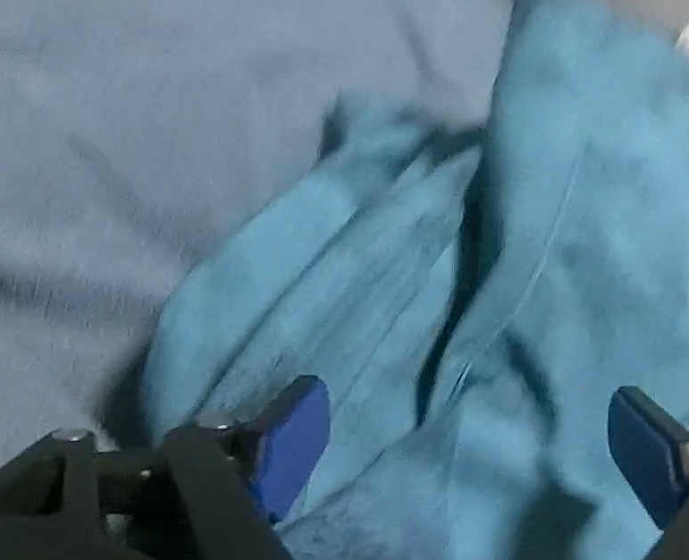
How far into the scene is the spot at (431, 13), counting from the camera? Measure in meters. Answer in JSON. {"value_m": 0.653}
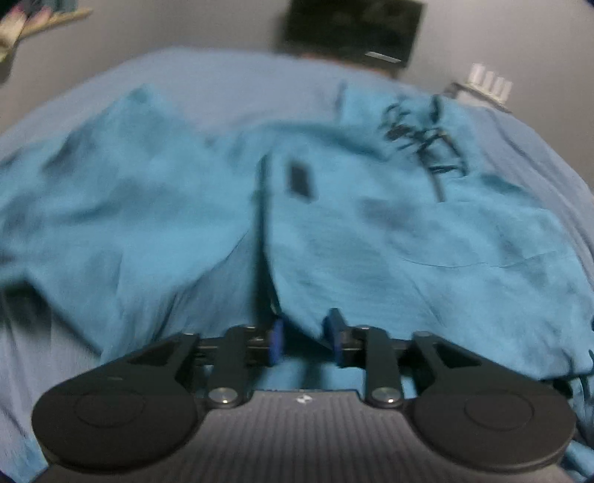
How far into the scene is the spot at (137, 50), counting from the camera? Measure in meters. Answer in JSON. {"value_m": 1.327}
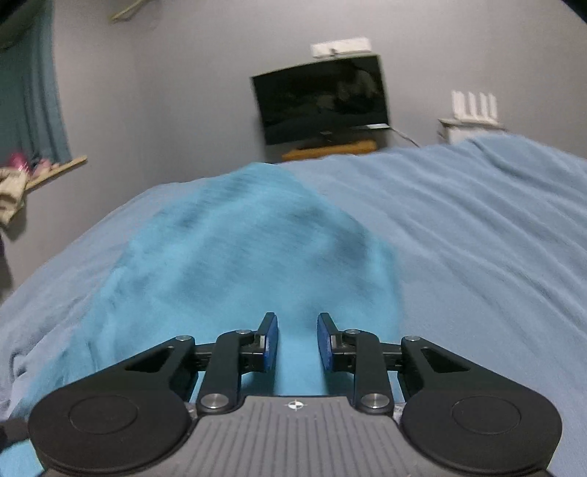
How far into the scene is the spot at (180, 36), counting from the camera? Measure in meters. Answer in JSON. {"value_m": 1.566}
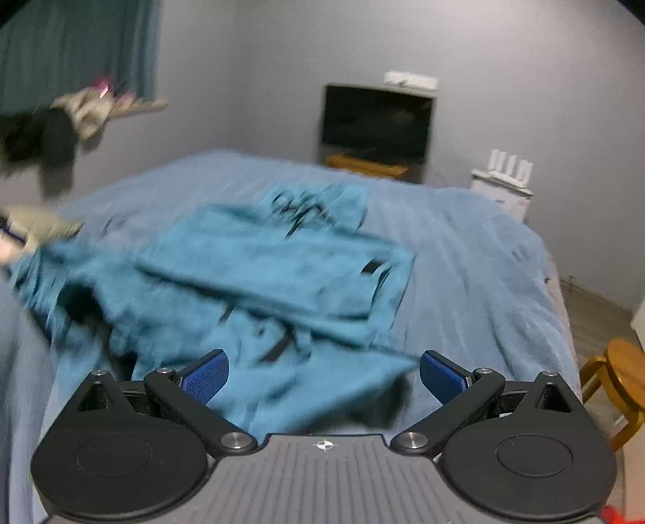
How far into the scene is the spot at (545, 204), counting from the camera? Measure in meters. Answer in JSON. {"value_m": 1.619}
